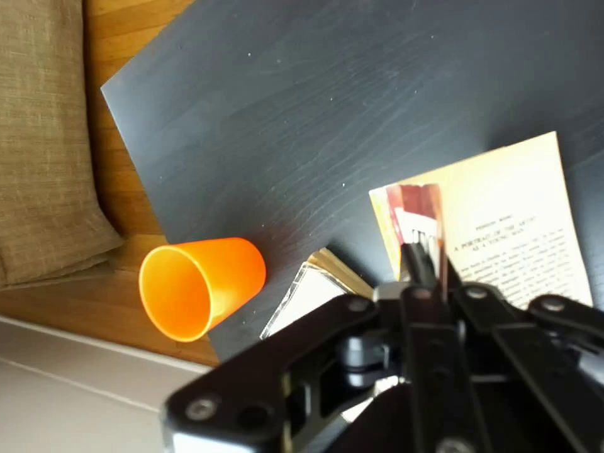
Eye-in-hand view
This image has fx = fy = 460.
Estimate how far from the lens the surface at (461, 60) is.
0.30 meters
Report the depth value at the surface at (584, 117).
0.27 meters
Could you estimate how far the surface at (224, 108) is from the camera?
0.41 meters
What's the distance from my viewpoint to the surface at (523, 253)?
0.27 meters
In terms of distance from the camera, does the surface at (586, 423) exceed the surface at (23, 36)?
no
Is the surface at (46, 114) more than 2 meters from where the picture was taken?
no
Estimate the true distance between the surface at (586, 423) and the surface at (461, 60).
0.28 meters
